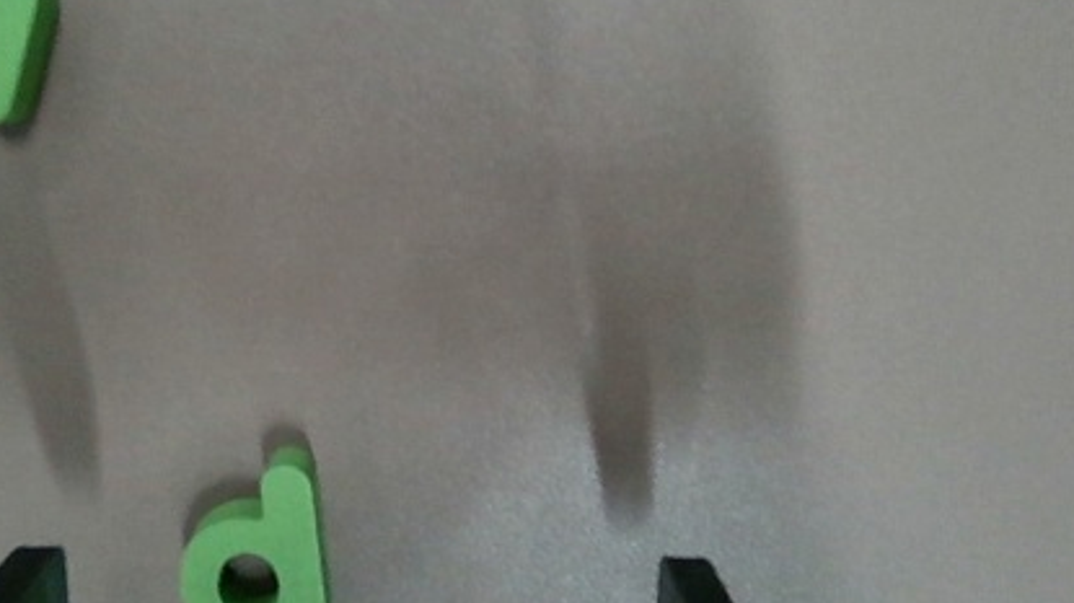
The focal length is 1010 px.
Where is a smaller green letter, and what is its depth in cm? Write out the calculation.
Position in the image: (254, 562)
Edges: (187, 548), (322, 548)
Size in the image = 322 - 187 = 135 px
Real size ≈ 2.3 cm
Depth = focal length × real size / size in the image = 1010 × 2.3 / 135 = 17.2 cm
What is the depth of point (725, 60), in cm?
15.7
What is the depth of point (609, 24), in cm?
15.6
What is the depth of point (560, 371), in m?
0.166
